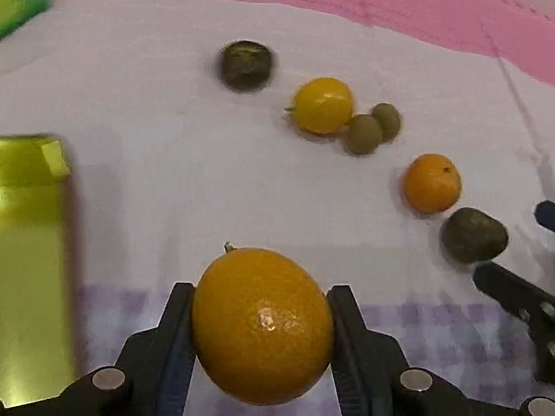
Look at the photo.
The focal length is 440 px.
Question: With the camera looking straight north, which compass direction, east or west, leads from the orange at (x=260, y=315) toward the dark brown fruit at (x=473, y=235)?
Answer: East.

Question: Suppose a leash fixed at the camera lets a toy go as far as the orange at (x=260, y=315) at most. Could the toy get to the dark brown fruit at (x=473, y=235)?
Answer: No.

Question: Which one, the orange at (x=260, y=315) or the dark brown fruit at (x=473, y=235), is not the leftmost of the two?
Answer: The dark brown fruit.

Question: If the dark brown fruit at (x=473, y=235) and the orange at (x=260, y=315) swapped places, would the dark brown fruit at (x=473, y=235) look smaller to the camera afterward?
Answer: No.

